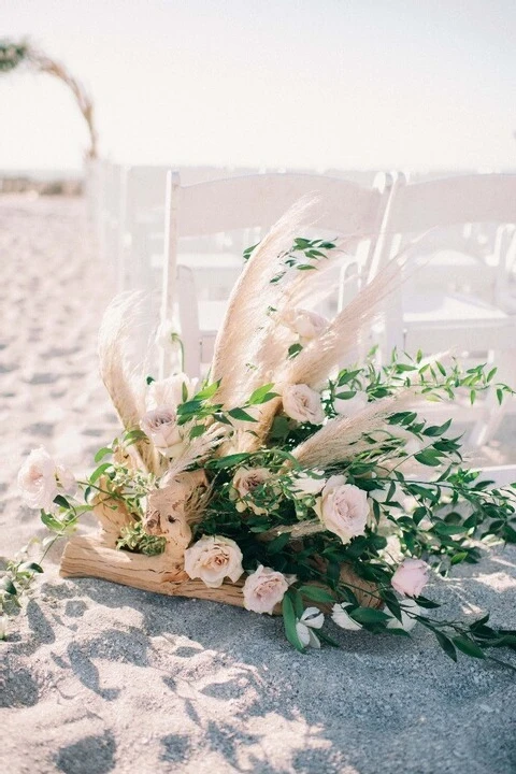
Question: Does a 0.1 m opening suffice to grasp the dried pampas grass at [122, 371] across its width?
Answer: Yes

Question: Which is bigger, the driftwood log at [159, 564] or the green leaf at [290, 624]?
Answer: The driftwood log

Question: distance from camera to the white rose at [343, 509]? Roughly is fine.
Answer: Approx. 1.5 m

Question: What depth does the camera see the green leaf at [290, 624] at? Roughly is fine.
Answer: Approx. 1.6 m

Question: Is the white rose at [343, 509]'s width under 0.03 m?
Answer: No

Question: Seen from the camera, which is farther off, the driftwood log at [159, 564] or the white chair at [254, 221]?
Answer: The white chair

